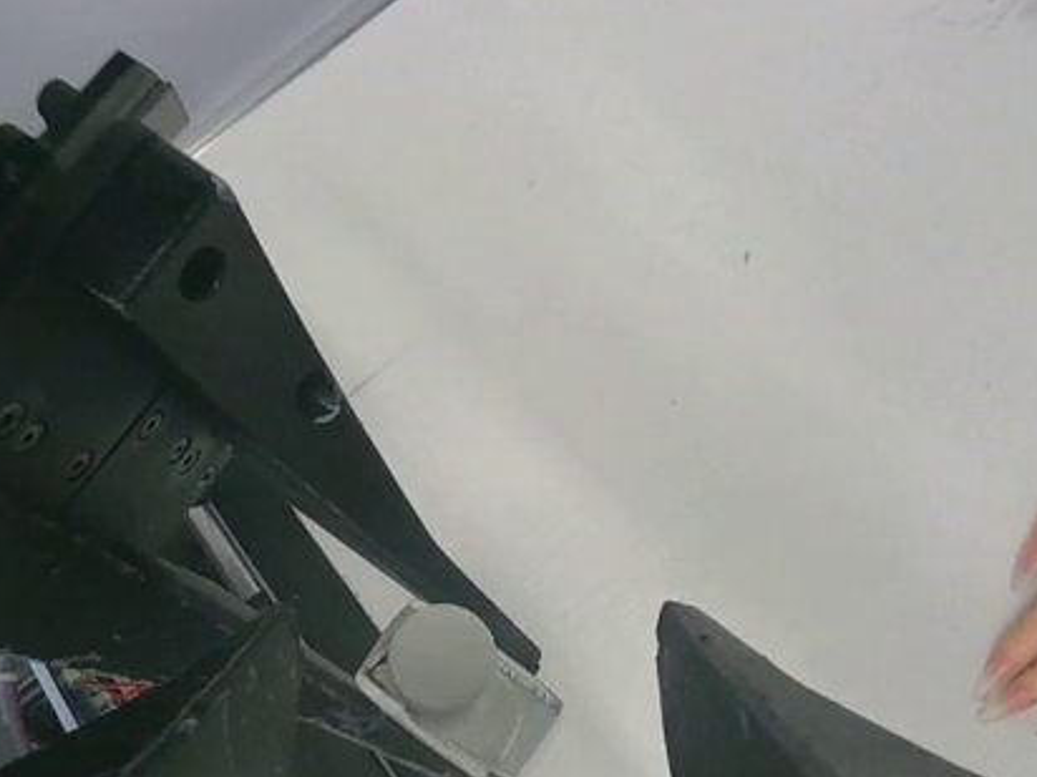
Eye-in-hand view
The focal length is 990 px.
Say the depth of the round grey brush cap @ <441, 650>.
0.18 meters
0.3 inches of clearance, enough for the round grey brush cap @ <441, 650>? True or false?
false
